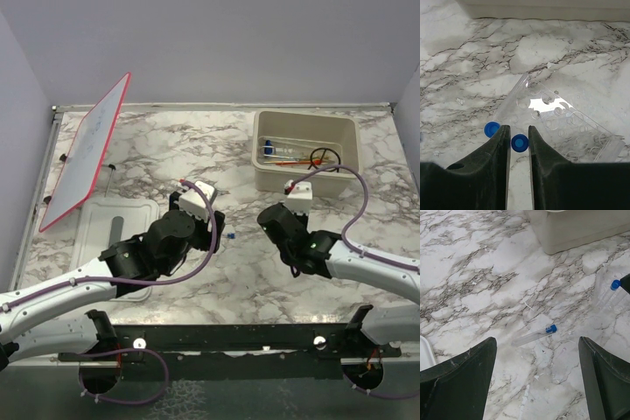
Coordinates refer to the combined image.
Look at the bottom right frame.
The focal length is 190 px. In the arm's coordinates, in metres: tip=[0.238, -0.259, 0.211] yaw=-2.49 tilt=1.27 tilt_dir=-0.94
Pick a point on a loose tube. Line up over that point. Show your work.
Loose tube: pixel (533, 336)
Going straight down, the gripper lands at: (535, 372)
Error right in the image: about -0.005 m
Error up in the image: about 0.063 m
Image right, in the arm's axes = (cos(yaw), sin(yaw)) = (cos(-2.49), sin(-2.49)) = (-0.795, -0.606)
Image up, in the arm's axes = (-sin(yaw), cos(yaw)) = (0.606, -0.795)
Move = error right * image right + error up * image up = -0.005 * (-0.795, -0.606) + 0.063 * (0.606, -0.795) = (0.042, -0.047) m
Target = tip + move = (0.238, -0.259) + (0.042, -0.047) = (0.280, -0.306) m
Length of the move = sqrt(0.042^2 + (-0.047)^2) = 0.063 m
Already lined up (within 0.02 m)? 0.063 >= 0.02, so no
